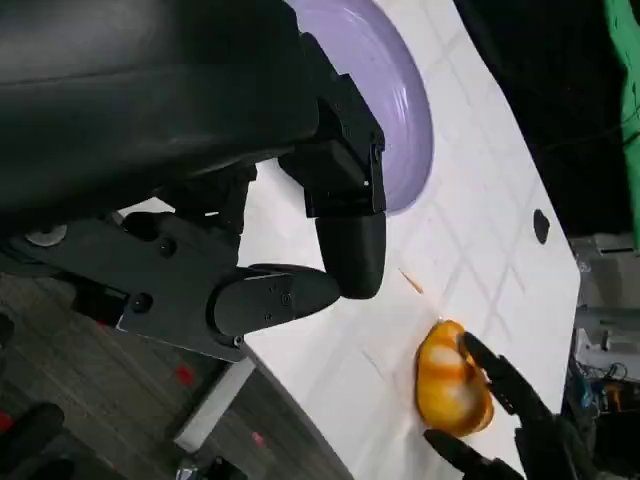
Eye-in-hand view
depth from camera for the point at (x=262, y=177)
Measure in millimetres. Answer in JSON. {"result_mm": 282}
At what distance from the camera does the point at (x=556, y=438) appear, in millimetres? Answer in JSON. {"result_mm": 307}
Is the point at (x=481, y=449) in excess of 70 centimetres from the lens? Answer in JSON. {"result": false}
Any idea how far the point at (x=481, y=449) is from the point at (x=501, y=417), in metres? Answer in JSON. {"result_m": 0.060}
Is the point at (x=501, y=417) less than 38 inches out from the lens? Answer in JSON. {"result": true}
